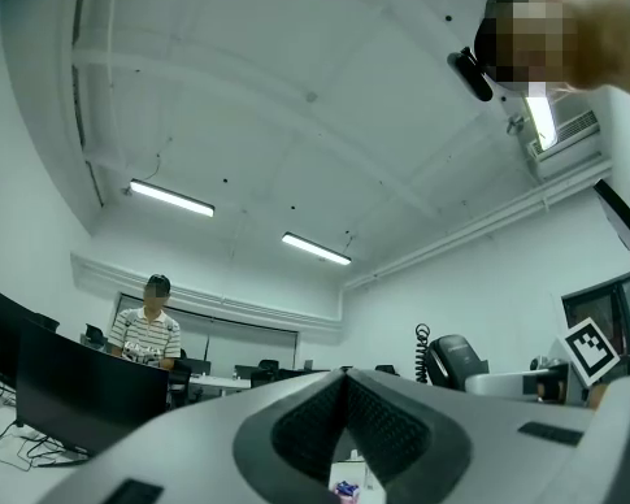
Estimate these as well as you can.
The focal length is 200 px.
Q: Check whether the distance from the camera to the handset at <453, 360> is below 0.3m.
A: Yes
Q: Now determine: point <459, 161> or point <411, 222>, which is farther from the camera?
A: Point <411, 222>
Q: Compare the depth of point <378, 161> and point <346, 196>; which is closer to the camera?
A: Point <378, 161>
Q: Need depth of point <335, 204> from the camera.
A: Around 3.06m
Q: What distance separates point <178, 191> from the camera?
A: Around 2.97m
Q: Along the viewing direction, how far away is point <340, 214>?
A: Around 3.26m
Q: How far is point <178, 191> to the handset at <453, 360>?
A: Around 3.90m
